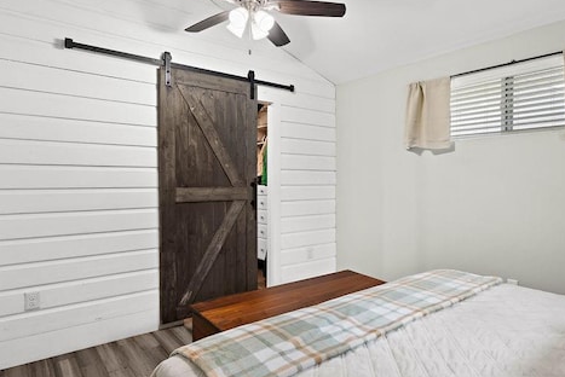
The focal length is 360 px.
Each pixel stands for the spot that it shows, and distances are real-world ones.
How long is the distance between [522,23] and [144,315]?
372cm

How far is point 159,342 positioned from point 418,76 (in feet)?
10.6

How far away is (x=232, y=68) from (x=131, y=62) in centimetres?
90

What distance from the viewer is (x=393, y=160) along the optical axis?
358 centimetres

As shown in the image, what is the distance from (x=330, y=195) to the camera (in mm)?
4281

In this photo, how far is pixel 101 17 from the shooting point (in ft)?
9.56

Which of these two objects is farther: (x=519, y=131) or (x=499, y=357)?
(x=519, y=131)

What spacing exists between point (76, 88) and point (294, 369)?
2601mm

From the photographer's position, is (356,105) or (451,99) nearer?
(451,99)

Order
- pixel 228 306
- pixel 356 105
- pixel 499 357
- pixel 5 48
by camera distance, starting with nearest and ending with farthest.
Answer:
pixel 499 357 → pixel 228 306 → pixel 5 48 → pixel 356 105

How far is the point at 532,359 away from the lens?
116 centimetres

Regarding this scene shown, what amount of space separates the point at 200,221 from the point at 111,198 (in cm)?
73

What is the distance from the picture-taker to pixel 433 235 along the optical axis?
3.20 meters

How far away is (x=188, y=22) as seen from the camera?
10.9ft

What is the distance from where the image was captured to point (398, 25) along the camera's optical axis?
9.98 feet

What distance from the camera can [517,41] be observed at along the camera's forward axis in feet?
8.66

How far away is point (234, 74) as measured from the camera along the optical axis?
3.55 meters

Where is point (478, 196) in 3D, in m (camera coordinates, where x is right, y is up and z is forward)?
(1.64, -0.07, 2.85)

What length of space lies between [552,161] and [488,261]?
914mm

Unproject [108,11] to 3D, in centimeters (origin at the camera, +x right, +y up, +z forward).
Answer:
(-130, 134, 294)

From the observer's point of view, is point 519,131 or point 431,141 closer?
point 519,131

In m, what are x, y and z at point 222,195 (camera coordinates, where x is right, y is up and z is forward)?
(-0.55, -0.07, 3.44)

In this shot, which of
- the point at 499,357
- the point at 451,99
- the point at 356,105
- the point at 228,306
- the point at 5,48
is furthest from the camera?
the point at 356,105
